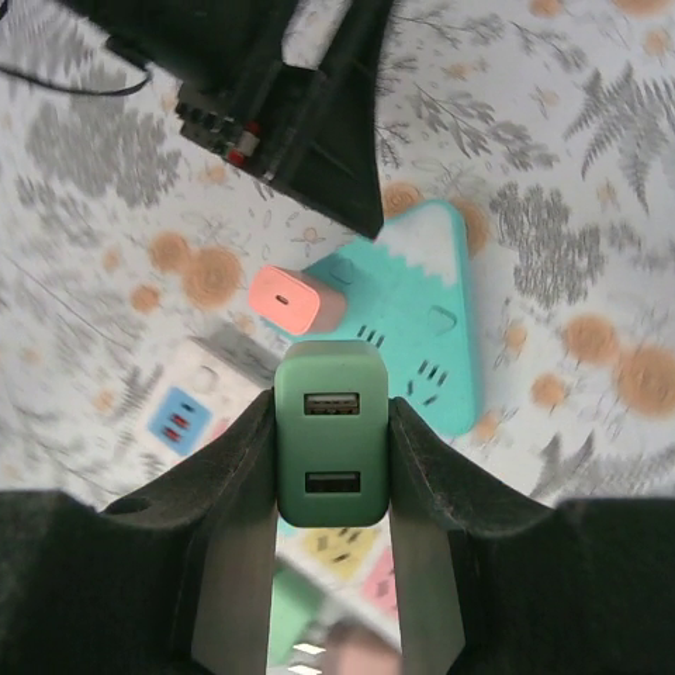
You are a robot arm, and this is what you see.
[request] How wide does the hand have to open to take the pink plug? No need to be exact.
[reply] about 3 cm
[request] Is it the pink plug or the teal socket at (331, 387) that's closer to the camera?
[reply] the teal socket
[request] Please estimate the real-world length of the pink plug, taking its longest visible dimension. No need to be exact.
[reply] about 5 cm
